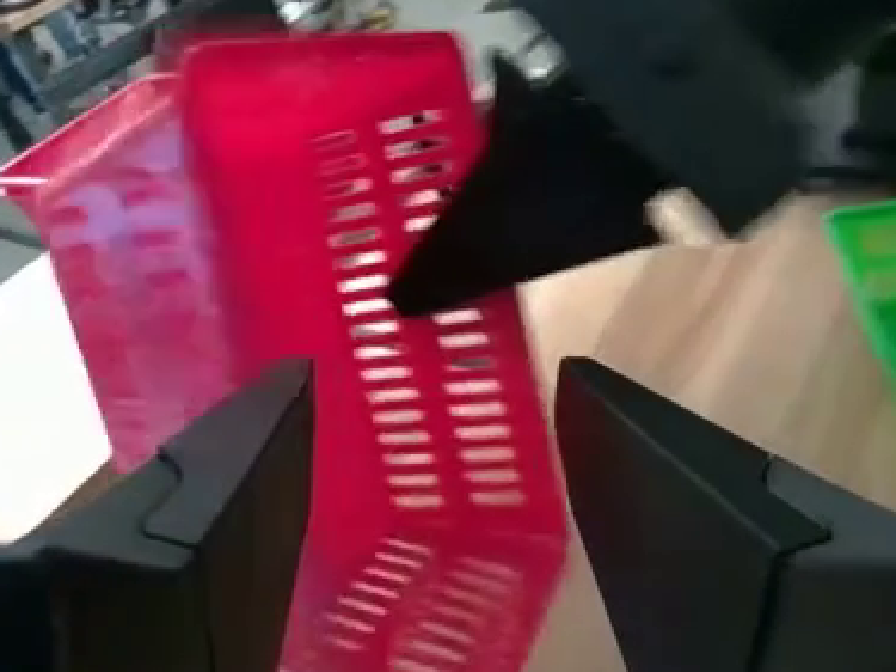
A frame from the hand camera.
Query: The red basket seen at 330,118, relative to the gripper: left side or right side? Answer in a sentence.
Result: From the hand's current position, the red basket seen at 330,118 is to the left.
Query: how far ahead along the gripper direction is the red basket seen at 330,118
Round it. Answer in a sentence.
Result: Along the tool axis, the red basket seen at 330,118 sits beyond the tool tip by 10cm.
Query: In the gripper's frame of reference, is the red basket seen at 330,118 up or down from the jaws' axis, and how much? Round it. Answer in a sentence.
Result: In the end effector frame, the vertical misalignment between the approach axis and the red basket seen at 330,118 is 2cm up.
